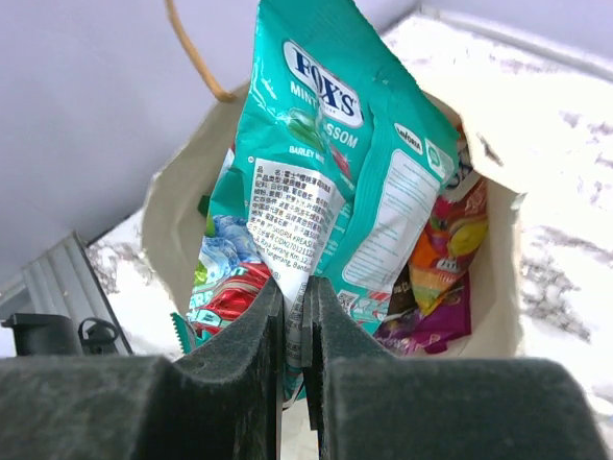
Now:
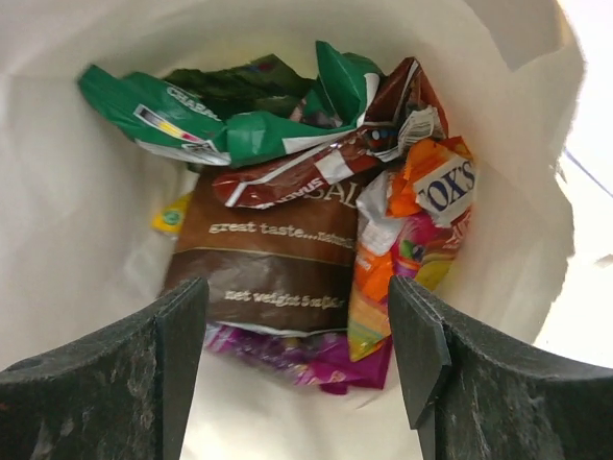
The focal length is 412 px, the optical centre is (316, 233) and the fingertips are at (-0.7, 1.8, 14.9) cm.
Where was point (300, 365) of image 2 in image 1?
[405, 339]
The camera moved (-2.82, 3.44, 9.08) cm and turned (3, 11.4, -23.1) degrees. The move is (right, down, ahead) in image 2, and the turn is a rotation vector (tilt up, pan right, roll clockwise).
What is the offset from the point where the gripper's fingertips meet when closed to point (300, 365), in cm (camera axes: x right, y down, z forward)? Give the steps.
Match in image 1: (405, 339)
Lens distortion: small
Without the rotation = (405, 339) rotated by (-3, -11.4, 23.1) degrees = (272, 371)
Shift in x = 272 - 300 = -28 px
Pixels from centre = 272 - 316 = -44 px
Depth = (focal length * move right - pixels from centre * move ahead) / shift = (412 * (-2.82) - (-44) * 9.08) / (-28) = (-1161.84 - (-399.52)) / (-28) = -762.32 / (-28) = 27.2 cm
Right of the camera = (x - centre x) * depth / focal length = (300 - 316) * 27.2 / 412 = -1.1 cm
Down from the camera = (y - centre y) * depth / focal length = (365 - 233) * 27.2 / 412 = 8.7 cm
Offset = (right, down, depth) - fingertips = (-1.1, 8.7, 27.2) - (-0.7, 1.8, 14.9) = (-0.4, 6.9, 12.3) cm
Would the fingertips close on that exact spot? no
